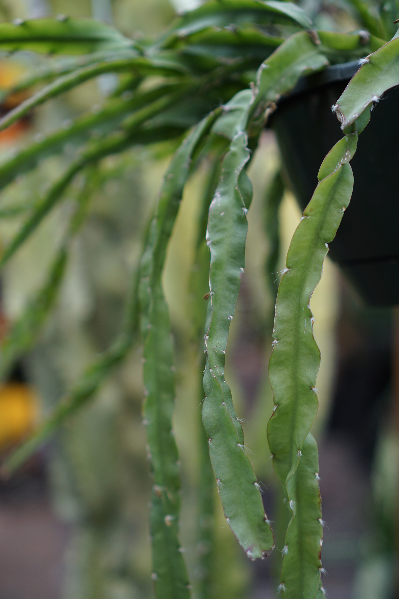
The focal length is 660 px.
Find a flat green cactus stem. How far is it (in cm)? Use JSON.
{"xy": [303, 373], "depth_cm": 37.5}
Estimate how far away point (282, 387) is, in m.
0.37
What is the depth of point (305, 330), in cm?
37.2
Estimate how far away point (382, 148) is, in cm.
43.4
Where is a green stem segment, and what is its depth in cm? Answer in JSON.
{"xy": [217, 335], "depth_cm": 38.7}
